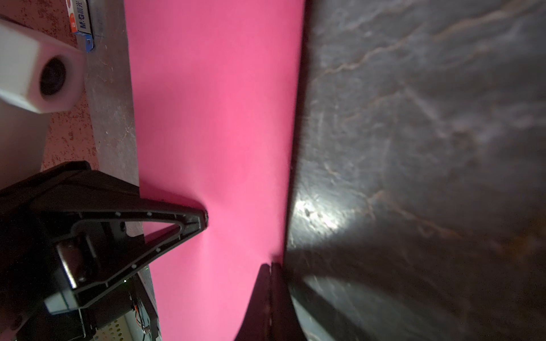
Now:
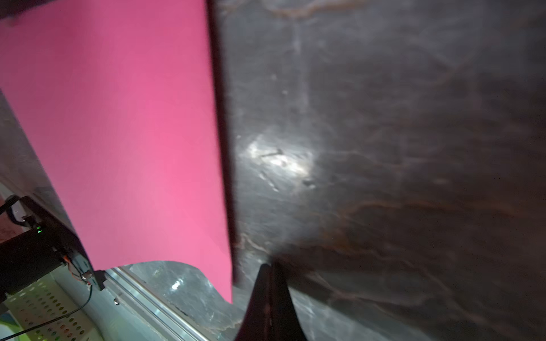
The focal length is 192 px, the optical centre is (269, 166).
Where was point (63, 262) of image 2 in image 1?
[133, 309]
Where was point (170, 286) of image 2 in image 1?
out of view
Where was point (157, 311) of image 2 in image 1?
out of view
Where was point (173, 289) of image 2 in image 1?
out of view
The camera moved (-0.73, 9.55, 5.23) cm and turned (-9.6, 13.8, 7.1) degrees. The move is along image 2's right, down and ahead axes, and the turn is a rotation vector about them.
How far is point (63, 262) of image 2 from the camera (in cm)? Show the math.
Match in image 1: (133, 309)
Lens distortion: small, but non-square pixels can throw off triangulation
Depth ≈ 27.9 cm
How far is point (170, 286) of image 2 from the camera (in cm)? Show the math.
Match in image 1: out of view, so can't triangulate
Depth ≈ 16.8 cm
